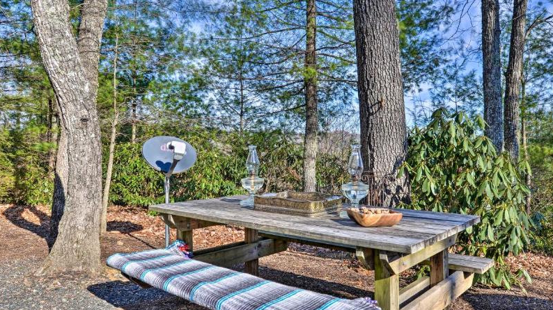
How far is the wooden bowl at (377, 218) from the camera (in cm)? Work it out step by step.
Opposite edges: (348, 216), (402, 216)
Physical size ≈ 28.4 cm
Apparent size = 402 − 348 = 54 px
Focal length ≈ 370 px
Distance = focal length × physical size ÷ apparent size = 370 × 28.4 ÷ 54 = 194.6 cm
